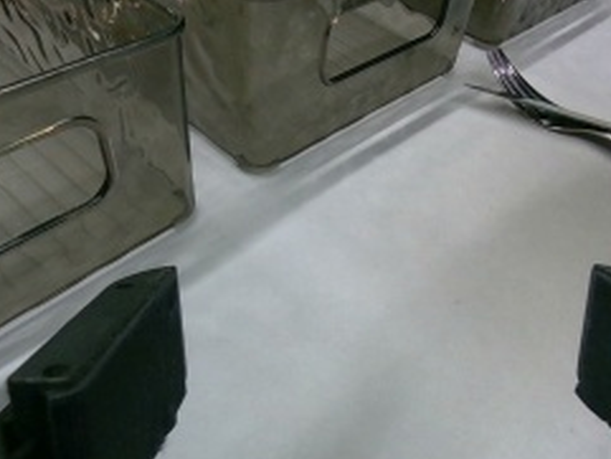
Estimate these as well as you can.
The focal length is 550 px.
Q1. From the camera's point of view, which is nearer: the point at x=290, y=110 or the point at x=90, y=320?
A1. The point at x=90, y=320 is closer to the camera.

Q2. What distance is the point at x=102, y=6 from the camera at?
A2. Looks like 7.6 inches.

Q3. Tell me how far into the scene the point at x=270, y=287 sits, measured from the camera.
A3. Its depth is about 7.7 inches.

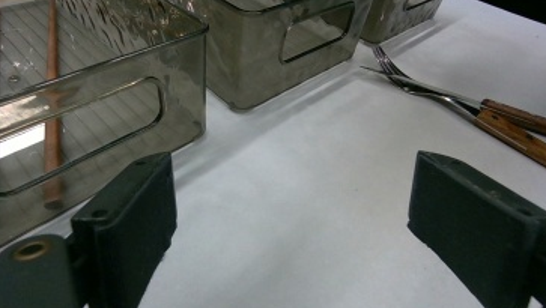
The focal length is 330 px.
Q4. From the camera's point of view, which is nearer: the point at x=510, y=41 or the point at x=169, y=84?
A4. The point at x=169, y=84 is closer to the camera.

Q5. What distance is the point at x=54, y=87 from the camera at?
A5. Looks like 4.9 inches.

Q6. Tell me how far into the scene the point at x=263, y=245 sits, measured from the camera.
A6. Its depth is about 6.7 inches.

